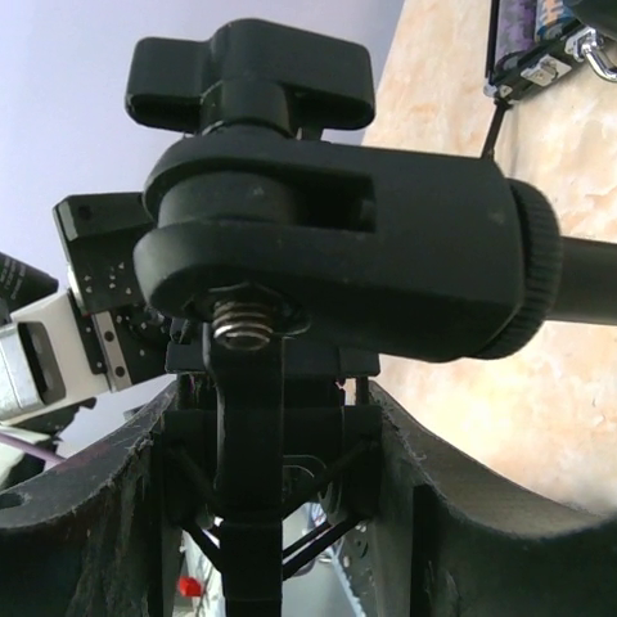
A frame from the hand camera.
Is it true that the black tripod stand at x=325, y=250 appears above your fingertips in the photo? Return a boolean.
true
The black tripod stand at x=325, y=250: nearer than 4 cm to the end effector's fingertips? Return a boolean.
false
